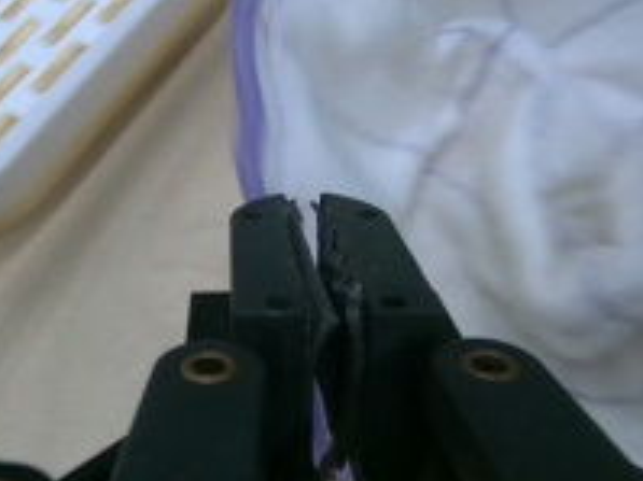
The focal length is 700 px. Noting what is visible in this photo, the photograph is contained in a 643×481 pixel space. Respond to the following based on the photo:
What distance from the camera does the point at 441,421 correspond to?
7.1 cm

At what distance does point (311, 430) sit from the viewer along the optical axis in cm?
8.1

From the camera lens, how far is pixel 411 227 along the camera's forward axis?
0.607ft

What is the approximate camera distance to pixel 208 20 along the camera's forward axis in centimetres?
22.6

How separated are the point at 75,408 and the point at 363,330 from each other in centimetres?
11.4

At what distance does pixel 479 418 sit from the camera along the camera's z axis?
2.60 inches

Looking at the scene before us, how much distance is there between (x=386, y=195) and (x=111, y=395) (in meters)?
0.086

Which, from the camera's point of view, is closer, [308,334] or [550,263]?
[308,334]

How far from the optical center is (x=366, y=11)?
17.4 centimetres

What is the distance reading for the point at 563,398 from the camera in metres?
0.069

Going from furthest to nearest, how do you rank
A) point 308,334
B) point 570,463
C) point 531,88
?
1. point 531,88
2. point 308,334
3. point 570,463

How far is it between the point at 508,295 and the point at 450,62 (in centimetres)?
6.6

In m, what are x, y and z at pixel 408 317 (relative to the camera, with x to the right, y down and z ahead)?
(0.009, 0.008, 0.079)

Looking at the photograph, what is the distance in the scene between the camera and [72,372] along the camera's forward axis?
0.173 metres

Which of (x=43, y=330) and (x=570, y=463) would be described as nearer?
(x=570, y=463)

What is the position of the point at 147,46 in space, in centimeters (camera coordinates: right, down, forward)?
(-5.2, -5.8, 20.4)

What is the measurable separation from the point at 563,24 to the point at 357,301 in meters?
0.166

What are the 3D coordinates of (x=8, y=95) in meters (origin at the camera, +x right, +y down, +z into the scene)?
(-0.091, -0.042, 0.194)

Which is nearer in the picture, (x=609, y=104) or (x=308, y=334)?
(x=308, y=334)

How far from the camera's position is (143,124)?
0.207m

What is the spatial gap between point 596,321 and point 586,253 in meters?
0.016

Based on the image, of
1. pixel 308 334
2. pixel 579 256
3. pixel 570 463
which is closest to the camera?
pixel 570 463

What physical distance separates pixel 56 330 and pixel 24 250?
0.085 ft
